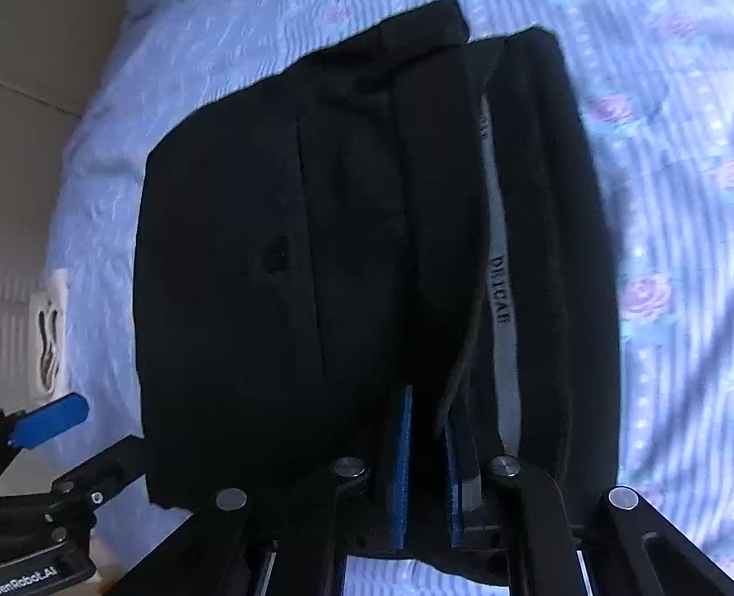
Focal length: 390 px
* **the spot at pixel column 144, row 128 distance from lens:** 0.379 m
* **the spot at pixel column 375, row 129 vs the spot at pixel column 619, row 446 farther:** the spot at pixel column 375, row 129
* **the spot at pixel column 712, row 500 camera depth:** 0.092 m
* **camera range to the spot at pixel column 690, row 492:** 0.098 m
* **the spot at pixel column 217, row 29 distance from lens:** 0.332 m
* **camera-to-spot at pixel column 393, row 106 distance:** 0.149 m
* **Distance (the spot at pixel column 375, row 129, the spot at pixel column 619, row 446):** 0.166 m
